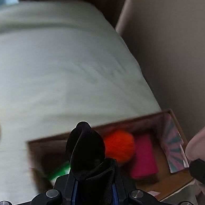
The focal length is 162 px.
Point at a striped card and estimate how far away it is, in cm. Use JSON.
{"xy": [173, 142], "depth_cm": 31.6}
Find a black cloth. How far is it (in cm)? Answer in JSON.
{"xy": [88, 161], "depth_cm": 10.4}
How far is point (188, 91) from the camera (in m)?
0.466
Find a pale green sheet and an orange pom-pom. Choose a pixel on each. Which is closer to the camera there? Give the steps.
Pale green sheet: at (15, 66), depth ~ 39.7 cm
Orange pom-pom: at (120, 145), depth ~ 29.8 cm
Comparison: 29.8 < 39.7
Closer: orange pom-pom
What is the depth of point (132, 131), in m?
0.334
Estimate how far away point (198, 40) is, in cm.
36.5
